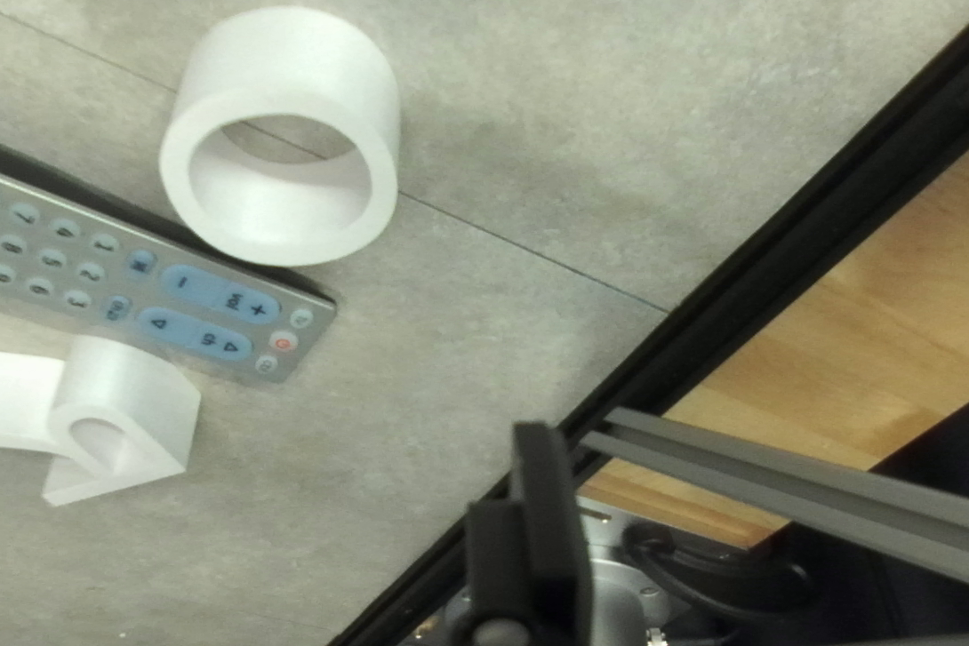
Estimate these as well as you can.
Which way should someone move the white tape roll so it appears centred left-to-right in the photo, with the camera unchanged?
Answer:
right
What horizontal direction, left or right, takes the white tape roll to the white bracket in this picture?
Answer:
left
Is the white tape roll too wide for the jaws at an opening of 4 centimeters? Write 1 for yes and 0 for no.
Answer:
1
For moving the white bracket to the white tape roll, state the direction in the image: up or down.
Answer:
up
